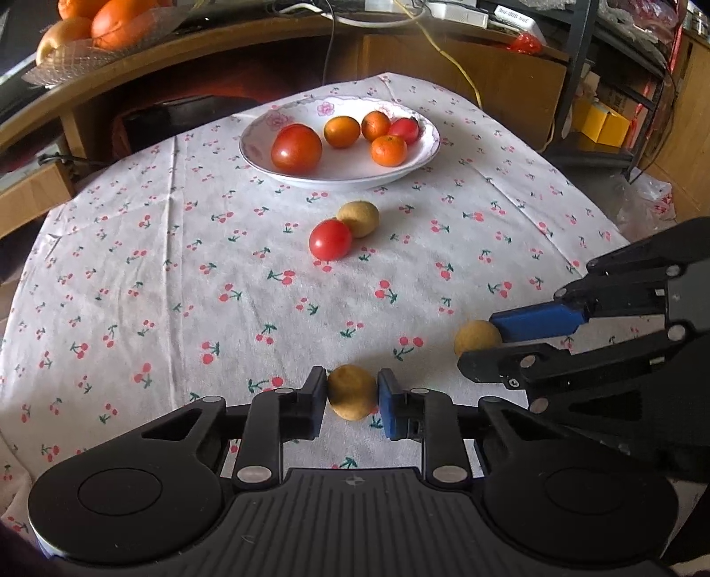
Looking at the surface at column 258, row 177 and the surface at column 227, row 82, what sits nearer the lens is the surface at column 258, row 177.
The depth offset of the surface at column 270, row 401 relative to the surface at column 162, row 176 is -7.7 inches.
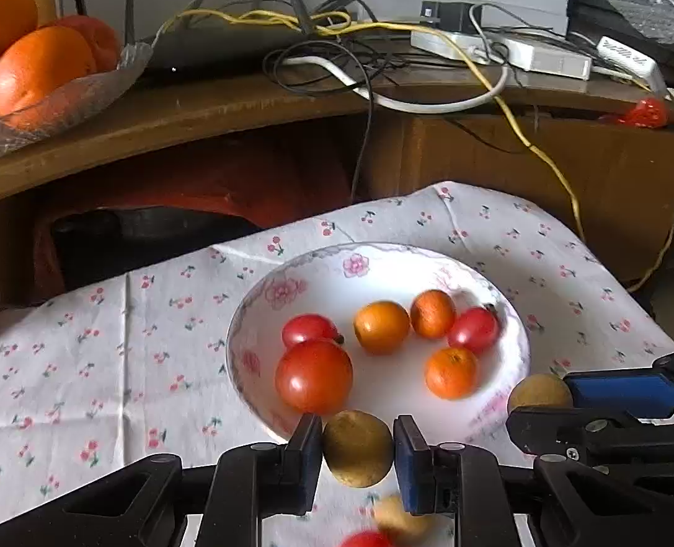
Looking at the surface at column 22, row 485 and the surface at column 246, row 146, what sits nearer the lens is the surface at column 22, row 485.
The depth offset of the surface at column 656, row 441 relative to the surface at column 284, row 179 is -15.1 inches.
